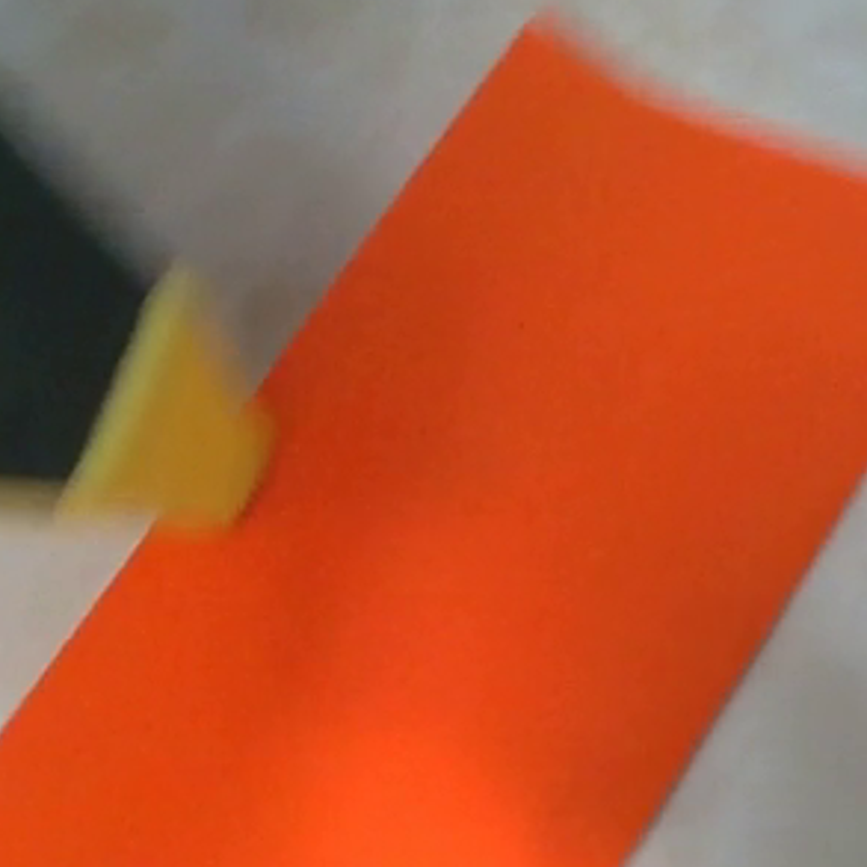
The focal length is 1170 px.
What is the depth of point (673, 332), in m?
0.212
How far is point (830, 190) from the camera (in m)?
0.210
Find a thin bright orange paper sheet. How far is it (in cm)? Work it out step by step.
Location: (312, 806)
Edge pixels: (280, 445), (709, 723)
Span in the image = √((709 − 280)² + (723 − 445)²) = 511 px
Actual span ≈ 9.3 cm
Depth = focal length × actual span / span in the image = 1170 × 9.3 / 511 = 21.3 cm
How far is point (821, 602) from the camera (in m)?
0.193
